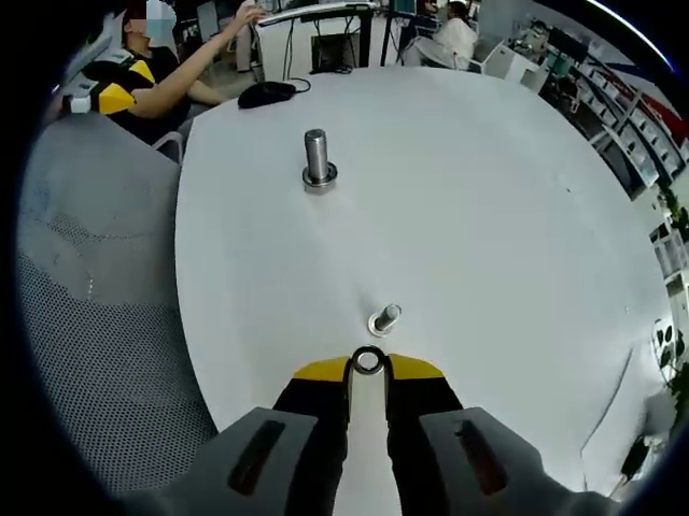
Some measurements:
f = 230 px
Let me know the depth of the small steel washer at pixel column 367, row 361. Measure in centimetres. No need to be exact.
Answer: The depth is 12cm.
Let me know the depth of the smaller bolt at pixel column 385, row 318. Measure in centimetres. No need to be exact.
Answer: The depth is 13cm.
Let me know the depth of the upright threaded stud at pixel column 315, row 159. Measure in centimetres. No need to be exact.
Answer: The depth is 20cm.
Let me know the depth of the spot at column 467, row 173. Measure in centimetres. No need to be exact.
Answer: The depth is 26cm.
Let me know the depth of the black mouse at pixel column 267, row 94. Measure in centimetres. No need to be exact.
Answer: The depth is 31cm.
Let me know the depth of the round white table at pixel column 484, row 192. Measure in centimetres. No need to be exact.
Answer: The depth is 24cm.
